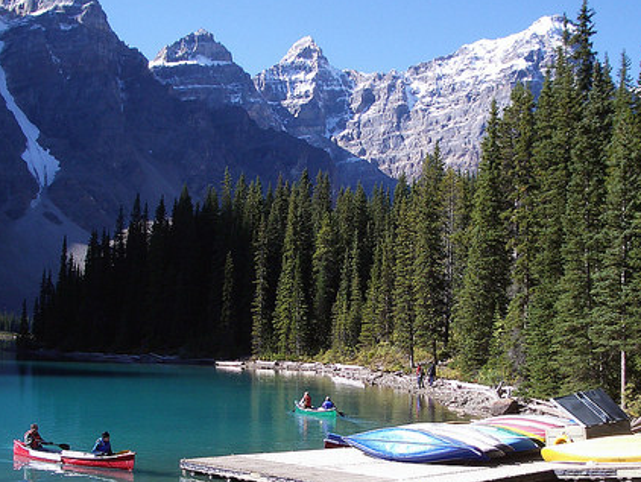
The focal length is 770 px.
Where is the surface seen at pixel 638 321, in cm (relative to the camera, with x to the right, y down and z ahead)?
(1402, 358, 3447)

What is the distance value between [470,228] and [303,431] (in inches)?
1361

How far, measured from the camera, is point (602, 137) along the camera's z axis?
43484 millimetres

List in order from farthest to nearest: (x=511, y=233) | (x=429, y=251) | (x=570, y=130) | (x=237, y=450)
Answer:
(x=429, y=251), (x=511, y=233), (x=570, y=130), (x=237, y=450)

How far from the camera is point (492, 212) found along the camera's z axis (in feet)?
198

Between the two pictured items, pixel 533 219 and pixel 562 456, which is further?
pixel 533 219

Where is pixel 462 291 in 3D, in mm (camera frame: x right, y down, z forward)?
(11214, 4002, 61323)

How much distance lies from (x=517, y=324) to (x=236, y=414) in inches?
760

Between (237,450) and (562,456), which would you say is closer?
(562,456)

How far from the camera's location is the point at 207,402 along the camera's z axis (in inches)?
2108

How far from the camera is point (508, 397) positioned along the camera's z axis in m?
45.6

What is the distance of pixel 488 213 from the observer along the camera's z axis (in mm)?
60399

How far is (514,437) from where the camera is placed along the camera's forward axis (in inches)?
1082

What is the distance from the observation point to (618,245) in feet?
120

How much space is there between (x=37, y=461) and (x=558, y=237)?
1194 inches

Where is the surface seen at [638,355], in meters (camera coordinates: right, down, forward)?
(14.85, 5.35, 36.41)

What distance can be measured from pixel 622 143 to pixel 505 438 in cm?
1720

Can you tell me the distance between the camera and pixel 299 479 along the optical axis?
2294cm

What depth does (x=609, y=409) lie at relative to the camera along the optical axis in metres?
28.4

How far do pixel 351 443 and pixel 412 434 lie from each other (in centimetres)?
272

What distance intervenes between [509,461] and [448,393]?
30.0 meters

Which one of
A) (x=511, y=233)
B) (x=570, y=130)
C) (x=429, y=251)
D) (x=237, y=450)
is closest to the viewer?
(x=237, y=450)

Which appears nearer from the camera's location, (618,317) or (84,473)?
(84,473)
